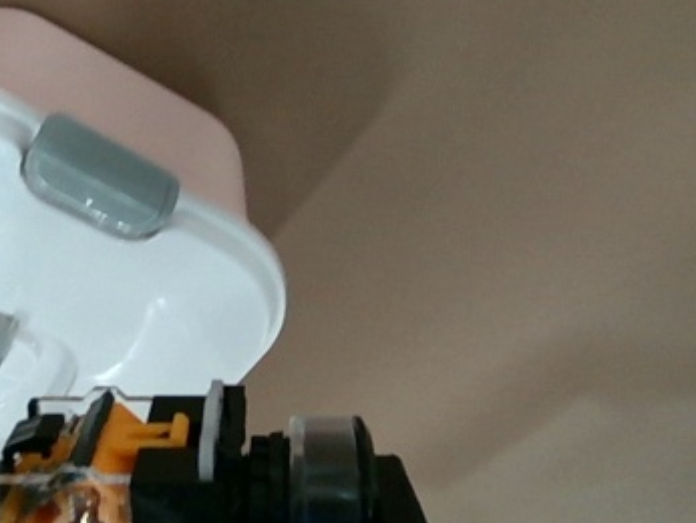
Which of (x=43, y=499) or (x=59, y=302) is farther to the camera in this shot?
(x=59, y=302)

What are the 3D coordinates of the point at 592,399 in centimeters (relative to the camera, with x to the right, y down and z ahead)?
(19.5, 11.0, 67.3)

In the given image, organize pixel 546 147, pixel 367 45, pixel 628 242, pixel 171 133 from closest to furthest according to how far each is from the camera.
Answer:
pixel 171 133 < pixel 367 45 < pixel 546 147 < pixel 628 242

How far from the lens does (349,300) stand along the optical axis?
22.94 inches

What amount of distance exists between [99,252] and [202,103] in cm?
16.0

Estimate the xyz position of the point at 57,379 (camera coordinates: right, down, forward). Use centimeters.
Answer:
(-15.0, 6.1, 39.1)

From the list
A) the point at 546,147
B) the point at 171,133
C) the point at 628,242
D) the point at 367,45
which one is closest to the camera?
the point at 171,133

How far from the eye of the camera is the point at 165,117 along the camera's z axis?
40.4 centimetres

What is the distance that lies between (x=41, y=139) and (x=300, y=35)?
19.2cm

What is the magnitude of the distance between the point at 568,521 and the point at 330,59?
0.542 meters

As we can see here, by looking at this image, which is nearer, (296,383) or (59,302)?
(59,302)

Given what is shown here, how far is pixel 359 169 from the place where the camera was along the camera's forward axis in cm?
50.8

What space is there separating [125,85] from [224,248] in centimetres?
12.3

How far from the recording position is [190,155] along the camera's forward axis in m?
0.389

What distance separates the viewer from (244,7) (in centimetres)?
42.9

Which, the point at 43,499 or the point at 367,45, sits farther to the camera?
the point at 367,45

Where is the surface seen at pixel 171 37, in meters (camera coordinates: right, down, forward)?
(-0.102, -0.130, 0.435)

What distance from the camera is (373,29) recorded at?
1.461ft

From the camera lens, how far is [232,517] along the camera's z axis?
12.9 centimetres

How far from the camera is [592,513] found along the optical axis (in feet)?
2.573

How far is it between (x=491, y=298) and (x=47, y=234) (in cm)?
35.5

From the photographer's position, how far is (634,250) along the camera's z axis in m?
0.571
